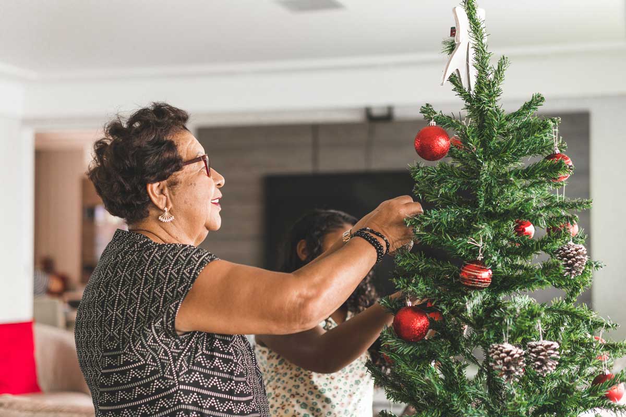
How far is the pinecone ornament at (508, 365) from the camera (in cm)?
102.6
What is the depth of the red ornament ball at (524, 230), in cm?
112.5
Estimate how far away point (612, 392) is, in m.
1.109
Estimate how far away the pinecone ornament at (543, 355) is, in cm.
102.9
